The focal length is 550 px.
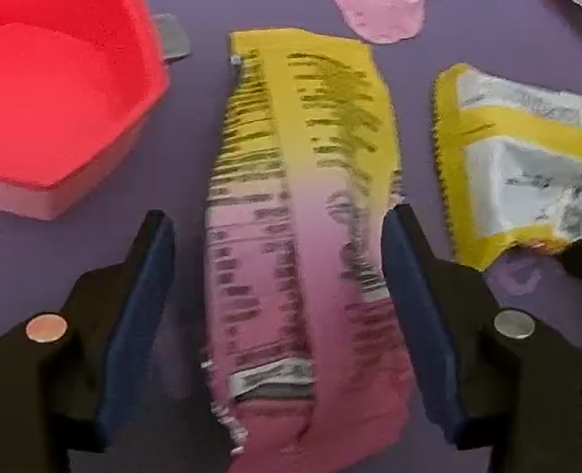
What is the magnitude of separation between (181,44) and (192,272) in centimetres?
5.7

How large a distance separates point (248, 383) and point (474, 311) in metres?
0.05

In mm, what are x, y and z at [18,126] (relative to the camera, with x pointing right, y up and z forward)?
(-71, 25, 128)

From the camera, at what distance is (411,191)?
0.549 feet

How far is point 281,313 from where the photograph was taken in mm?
117

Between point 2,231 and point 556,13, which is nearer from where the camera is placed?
point 2,231

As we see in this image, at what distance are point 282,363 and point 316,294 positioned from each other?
0.02m

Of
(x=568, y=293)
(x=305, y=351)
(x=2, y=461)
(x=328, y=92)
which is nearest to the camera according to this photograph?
(x=2, y=461)

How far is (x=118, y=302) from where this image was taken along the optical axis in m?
0.09

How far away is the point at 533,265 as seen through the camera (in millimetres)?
173

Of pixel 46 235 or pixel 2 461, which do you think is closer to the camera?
pixel 2 461

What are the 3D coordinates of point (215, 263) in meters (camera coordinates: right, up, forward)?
(-0.016, -0.006, 0.119)

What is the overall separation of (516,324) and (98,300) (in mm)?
68

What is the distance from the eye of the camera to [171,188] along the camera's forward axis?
14.2 cm

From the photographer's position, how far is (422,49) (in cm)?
19.3

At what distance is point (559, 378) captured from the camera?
0.230 feet

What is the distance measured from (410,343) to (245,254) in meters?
0.04

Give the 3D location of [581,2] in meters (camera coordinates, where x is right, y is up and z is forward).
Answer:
(0.149, 0.109, 0.229)

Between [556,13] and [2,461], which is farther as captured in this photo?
[556,13]

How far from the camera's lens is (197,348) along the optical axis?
0.13 meters

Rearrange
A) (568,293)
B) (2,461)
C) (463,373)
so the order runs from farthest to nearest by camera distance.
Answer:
1. (568,293)
2. (463,373)
3. (2,461)

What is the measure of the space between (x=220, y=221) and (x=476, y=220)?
0.08m

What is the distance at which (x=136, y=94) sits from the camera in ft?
0.41
